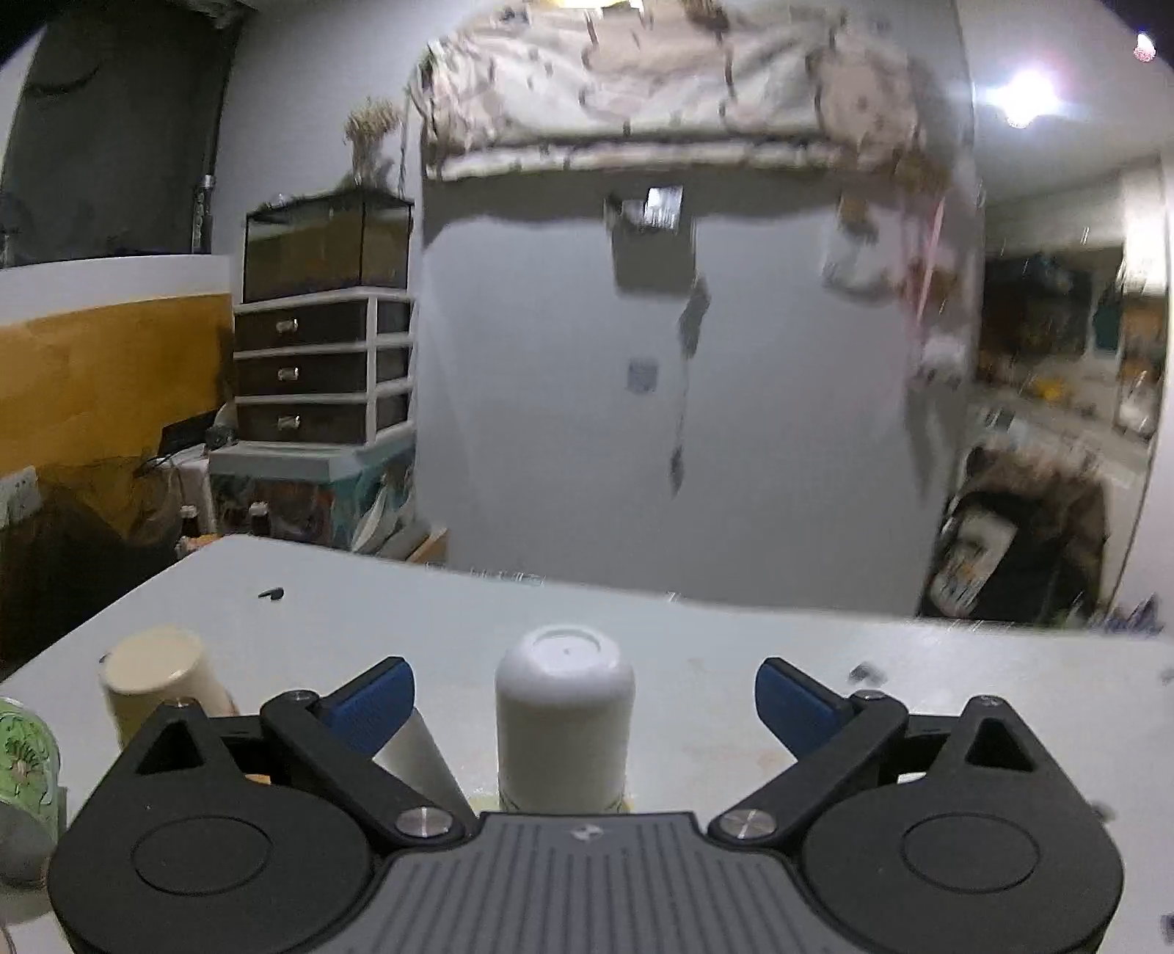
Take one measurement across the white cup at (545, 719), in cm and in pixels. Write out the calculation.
Actual span ≈ 5.7 cm
Edges: (497, 719), (629, 719)
Apparent span = 629 - 497 = 132 px
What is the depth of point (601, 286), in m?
0.937
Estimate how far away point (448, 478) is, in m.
1.138
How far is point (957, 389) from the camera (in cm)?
85.2
